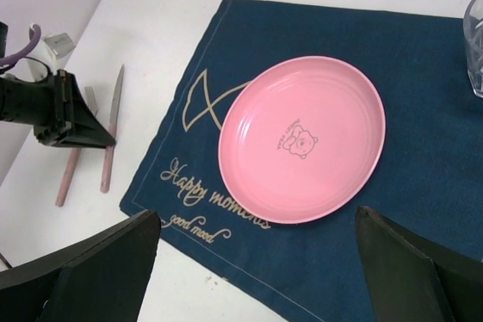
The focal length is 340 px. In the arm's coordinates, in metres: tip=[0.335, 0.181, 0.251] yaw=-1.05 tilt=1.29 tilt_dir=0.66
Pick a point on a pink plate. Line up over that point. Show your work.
Pink plate: at (302, 137)
Going straight down, the gripper lands at: (360, 267)
Offset right in the picture ~ -0.049 m
Offset up in the picture ~ 0.150 m
Picture right, in the arm's axes = (cos(yaw), sin(yaw)) = (cos(-1.05), sin(-1.05)) = (0.498, -0.867)
Picture up, in the arm's axes = (-sin(yaw), cos(yaw)) = (0.867, 0.498)
Move = offset right * picture right + offset up * picture up = -0.049 * (0.498, -0.867) + 0.150 * (0.867, 0.498) = (0.106, 0.117) m
Target = tip + move = (0.335, 0.181) + (0.106, 0.117) = (0.441, 0.298) m
Distance to move = sqrt(0.106**2 + 0.117**2) = 0.158 m
Lined up before the move (within 0.02 m)? 0.158 >= 0.02, so no
